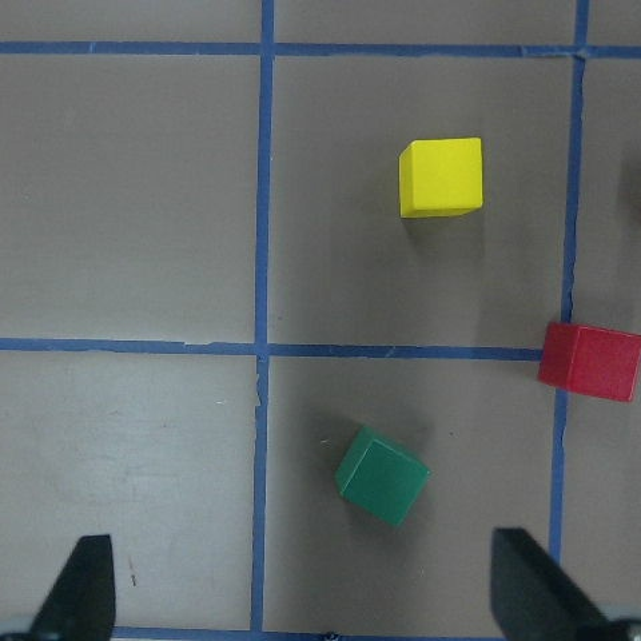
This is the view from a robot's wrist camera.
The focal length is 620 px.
hand move to the red block: 0.235m right / 0.000m up / 0.282m forward.
